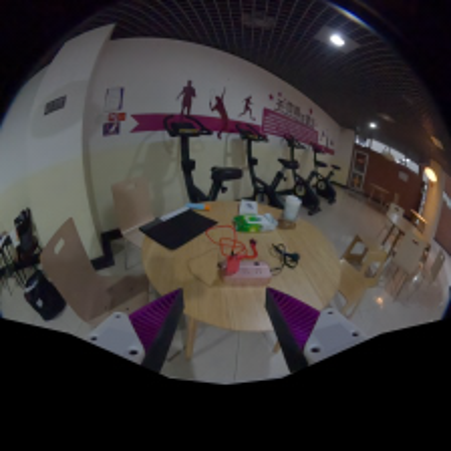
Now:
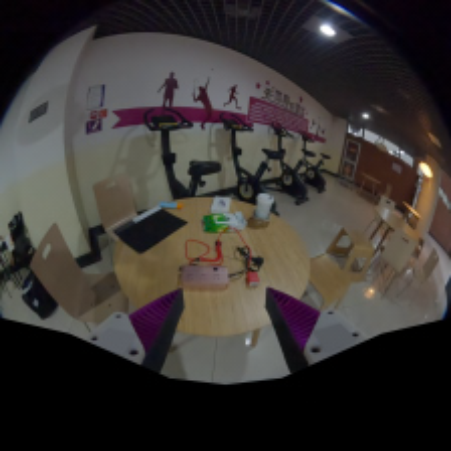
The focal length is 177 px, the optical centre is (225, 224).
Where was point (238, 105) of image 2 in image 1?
[252, 116]
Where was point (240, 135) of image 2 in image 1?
[256, 145]
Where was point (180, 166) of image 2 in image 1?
[198, 173]
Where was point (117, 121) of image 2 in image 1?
[135, 126]
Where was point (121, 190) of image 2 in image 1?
[140, 193]
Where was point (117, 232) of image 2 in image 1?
[143, 230]
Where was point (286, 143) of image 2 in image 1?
[298, 155]
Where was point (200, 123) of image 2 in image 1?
[217, 132]
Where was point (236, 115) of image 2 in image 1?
[251, 126]
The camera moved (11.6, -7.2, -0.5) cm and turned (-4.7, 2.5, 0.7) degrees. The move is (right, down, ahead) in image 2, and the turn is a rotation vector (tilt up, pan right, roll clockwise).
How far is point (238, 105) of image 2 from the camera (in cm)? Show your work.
Same point in image 1: (252, 116)
Lens distortion: too large to triangulate
Estimated depth ≈ 239.4 cm
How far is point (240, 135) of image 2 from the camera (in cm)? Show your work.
Same point in image 1: (256, 145)
Lens distortion: too large to triangulate
Estimated depth ≈ 276.3 cm
